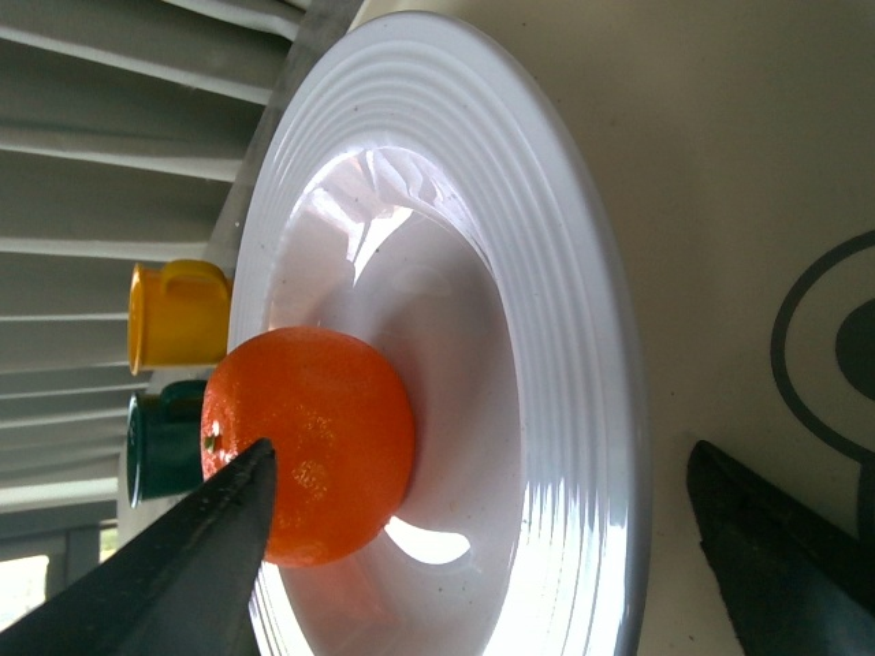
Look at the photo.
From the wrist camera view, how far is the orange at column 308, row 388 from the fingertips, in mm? 64 millimetres.
